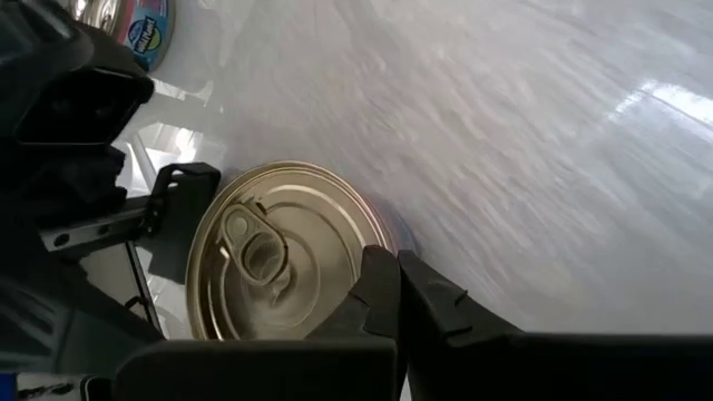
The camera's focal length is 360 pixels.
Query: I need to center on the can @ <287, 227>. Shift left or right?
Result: Left
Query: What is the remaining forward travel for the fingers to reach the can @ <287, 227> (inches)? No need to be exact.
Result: 1 inch
